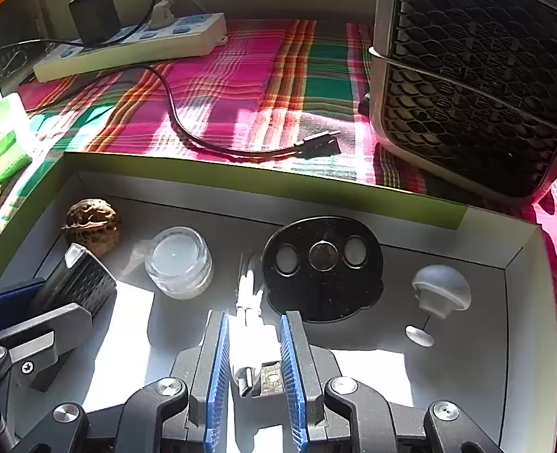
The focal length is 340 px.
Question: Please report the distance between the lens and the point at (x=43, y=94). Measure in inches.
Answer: Approx. 12.0 in.

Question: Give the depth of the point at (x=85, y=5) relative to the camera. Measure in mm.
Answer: Approx. 271 mm.

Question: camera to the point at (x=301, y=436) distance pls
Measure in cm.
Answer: Approx. 6.8 cm.

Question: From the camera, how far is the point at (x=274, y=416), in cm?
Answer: Approx. 10.7 cm.

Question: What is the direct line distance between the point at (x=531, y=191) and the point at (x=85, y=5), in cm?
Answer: Approx. 43.5 cm.

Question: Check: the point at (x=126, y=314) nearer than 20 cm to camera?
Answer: Yep.

